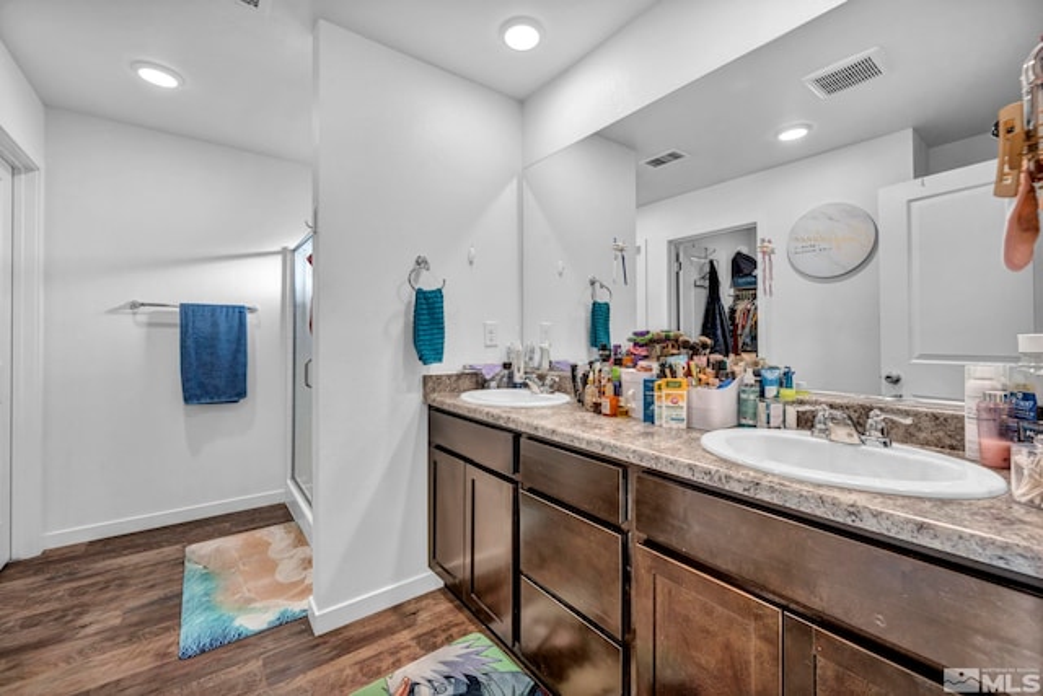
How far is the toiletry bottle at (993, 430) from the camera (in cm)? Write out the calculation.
Edge pixels: (991, 391), (995, 468)
Real size ≈ 15.7 cm
Size in pixels = √((995 - 991)² + (468 - 391)²) = 77 px
Focal length ≈ 440 px
Distance = focal length · real size / size in pixels = 440 · 15.7 / 77 = 89.7 cm
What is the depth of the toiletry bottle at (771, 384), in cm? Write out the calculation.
Edge pixels: (770, 366), (770, 398)
Real size ≈ 9.2 cm
Size in pixels = 398 - 366 = 32 px
Distance = focal length · real size / size in pixels = 440 · 9.2 / 32 = 126.5 cm
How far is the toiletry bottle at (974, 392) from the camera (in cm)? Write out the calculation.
Edge pixels: (980, 363), (977, 459)
Real size ≈ 20.4 cm
Size in pixels = √((980 - 977)² + (459 - 363)²) = 96 px
Distance = focal length · real size / size in pixels = 440 · 20.4 / 96 = 93.5 cm
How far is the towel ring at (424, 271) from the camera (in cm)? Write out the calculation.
Edge pixels: (406, 278), (446, 278)
Real size ≈ 17.8 cm
Size in pixels = 446 - 406 = 40 px
Distance = focal length · real size / size in pixels = 440 · 17.8 / 40 = 195.8 cm
